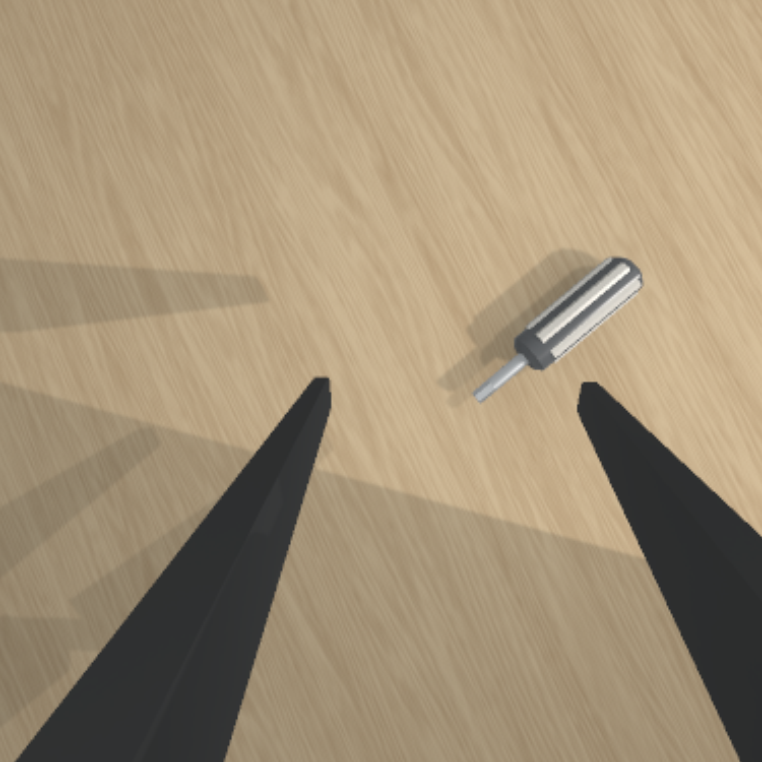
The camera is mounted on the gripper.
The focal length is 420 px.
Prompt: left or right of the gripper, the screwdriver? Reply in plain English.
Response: In the photo, the screwdriver is found to the right of the gripper.

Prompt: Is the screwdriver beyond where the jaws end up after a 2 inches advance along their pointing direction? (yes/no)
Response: yes

